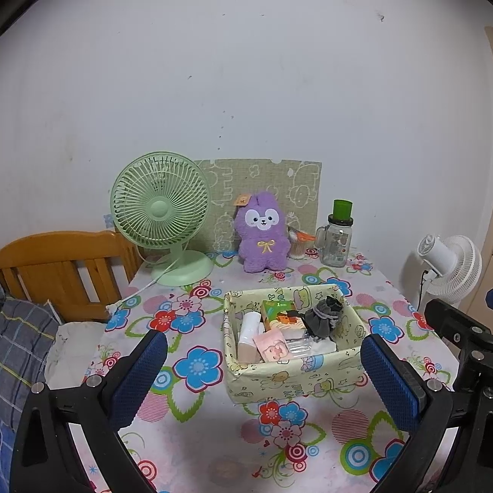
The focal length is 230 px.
If a person looks straight into the lens, is the pink pouch on their left side relative to the green fan located at (161, 207)? yes
If you listed the objects in the order a Hebrew reader scans a line, which comes last, the white fan located at (449, 267) or the white roll? the white roll
A speaker who always confuses left and right asks for 'the right one' of the green fan located at (161, 207) and the purple plush in this picture. Which do they actually want, the purple plush or the green fan located at (161, 207)? the green fan
Does a band rising from the image's bottom edge touch the white roll before it touches the green fan located at (161, 207)? yes
